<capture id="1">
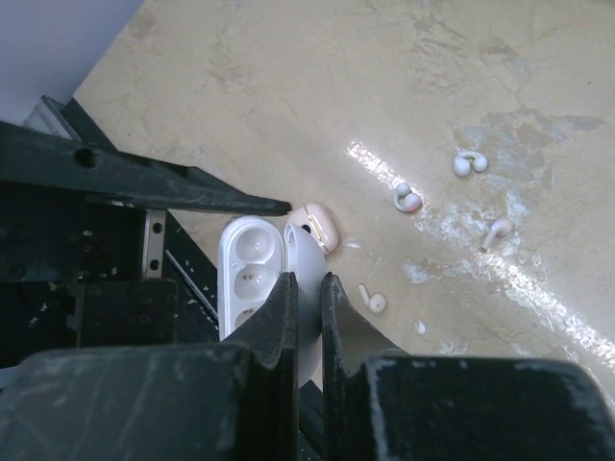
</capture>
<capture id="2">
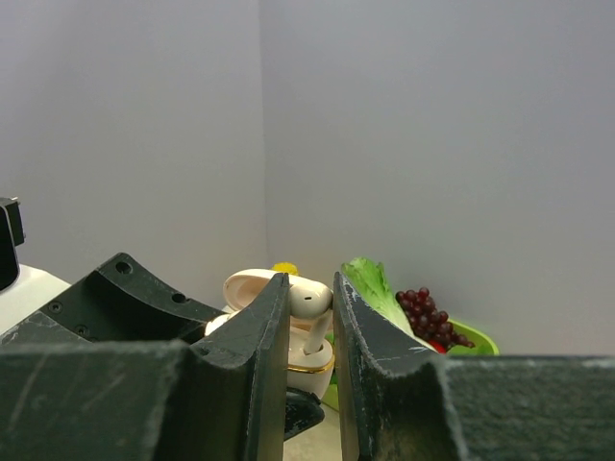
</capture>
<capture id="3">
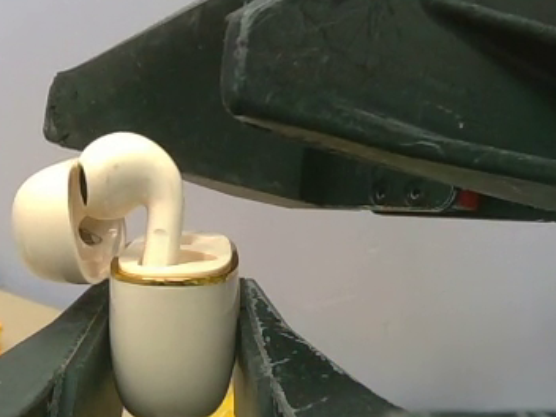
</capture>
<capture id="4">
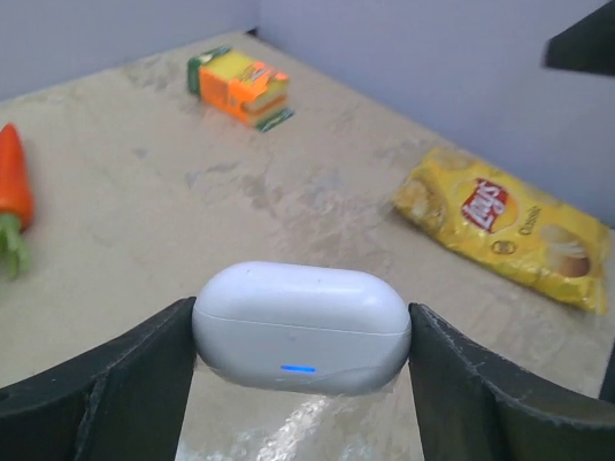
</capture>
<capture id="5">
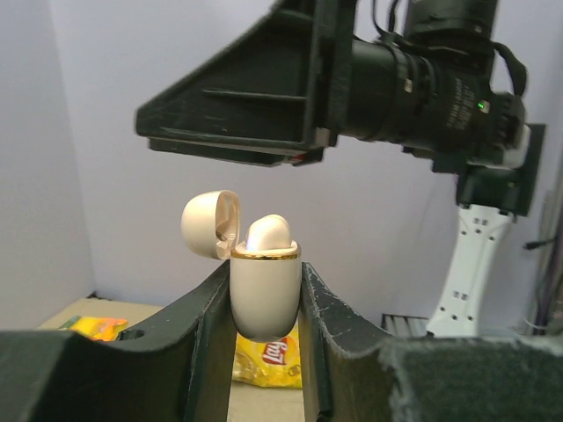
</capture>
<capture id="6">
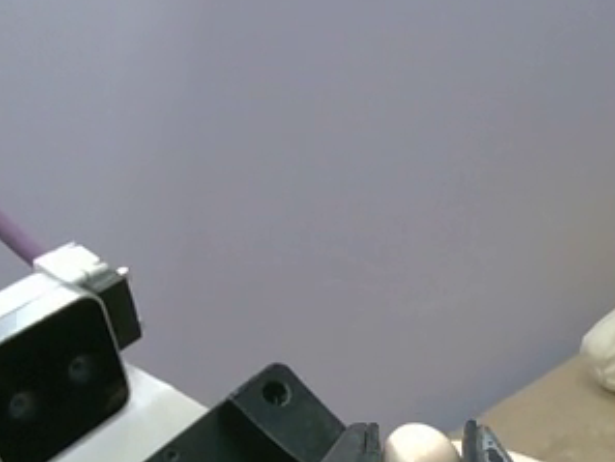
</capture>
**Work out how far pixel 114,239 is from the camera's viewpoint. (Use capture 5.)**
85.1 centimeters.

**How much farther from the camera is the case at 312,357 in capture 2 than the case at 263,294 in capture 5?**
5.0 centimeters.

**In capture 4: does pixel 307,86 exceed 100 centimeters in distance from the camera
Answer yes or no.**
No.

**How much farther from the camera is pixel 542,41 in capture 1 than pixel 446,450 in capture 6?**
20.4 centimeters.

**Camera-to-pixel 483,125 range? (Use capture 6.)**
82.4 centimeters.

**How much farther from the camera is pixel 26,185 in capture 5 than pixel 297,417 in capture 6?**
45.1 centimeters.

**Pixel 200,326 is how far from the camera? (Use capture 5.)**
8.0 centimeters.

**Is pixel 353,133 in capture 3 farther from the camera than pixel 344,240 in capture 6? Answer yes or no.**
No.

